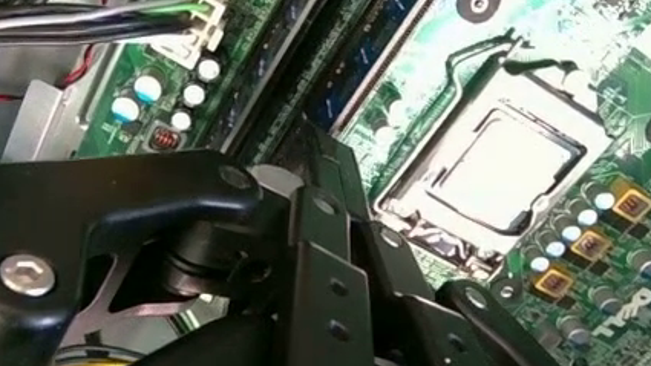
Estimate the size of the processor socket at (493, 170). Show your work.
True size ≈ 6.4 cm
Opposite edges: (430, 250), (557, 90)
Apparent size = √((557 − 430)² + (250 − 90)²) = 204 px
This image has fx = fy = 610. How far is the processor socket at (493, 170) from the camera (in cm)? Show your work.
Distance from the camera = focal length × true size / apparent size = 610 × 6.4 / 204 = 19.1 cm
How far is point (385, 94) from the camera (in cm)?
17.9
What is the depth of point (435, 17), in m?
0.168
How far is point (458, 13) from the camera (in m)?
0.167
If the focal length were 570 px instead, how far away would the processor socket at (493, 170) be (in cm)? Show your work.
Distance from the camera = focal length × true size / apparent size = 570 × 6.4 / 204 = 17.9 cm
